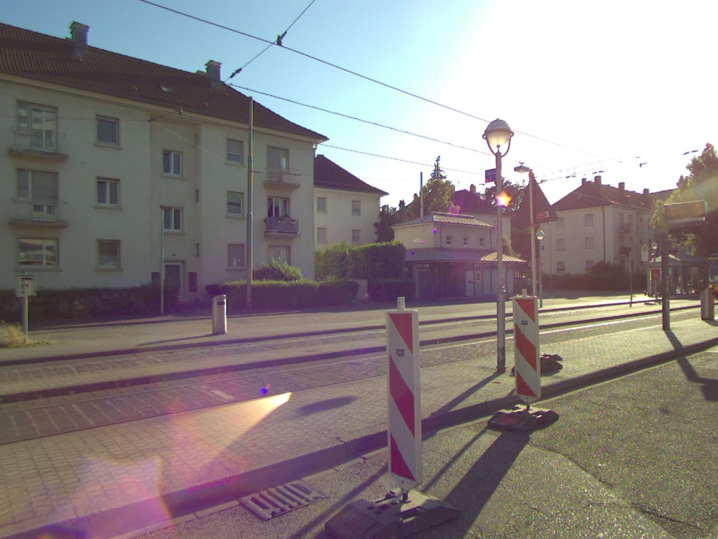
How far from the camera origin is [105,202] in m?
24.4

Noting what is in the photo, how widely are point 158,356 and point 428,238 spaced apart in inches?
1064

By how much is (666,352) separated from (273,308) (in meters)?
18.7

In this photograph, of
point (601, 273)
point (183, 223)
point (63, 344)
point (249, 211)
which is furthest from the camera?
point (601, 273)

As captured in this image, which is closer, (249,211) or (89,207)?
(89,207)

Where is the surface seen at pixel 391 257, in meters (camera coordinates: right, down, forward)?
(2.10, -0.72, 31.21)

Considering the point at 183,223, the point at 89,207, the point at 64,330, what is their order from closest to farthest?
the point at 64,330
the point at 89,207
the point at 183,223

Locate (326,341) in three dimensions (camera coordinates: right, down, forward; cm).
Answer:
(-80, 175, 1241)

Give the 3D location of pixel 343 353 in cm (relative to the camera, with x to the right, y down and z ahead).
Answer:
(-30, 163, 995)

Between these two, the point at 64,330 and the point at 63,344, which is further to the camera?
the point at 64,330

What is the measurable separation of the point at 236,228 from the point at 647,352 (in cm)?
2347

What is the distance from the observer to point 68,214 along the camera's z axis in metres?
23.3

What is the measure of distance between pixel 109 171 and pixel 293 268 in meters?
10.1

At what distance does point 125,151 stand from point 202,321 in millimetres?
10857

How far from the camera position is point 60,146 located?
906 inches

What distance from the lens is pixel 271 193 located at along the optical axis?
1169 inches

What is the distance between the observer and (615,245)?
192 ft

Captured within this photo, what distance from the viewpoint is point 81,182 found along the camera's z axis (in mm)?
23636

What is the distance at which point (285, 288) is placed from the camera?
25.0 meters

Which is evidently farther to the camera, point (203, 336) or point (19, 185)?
point (19, 185)

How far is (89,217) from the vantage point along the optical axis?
78.1 ft

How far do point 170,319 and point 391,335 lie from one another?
11.4m

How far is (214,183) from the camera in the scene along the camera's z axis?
1085 inches
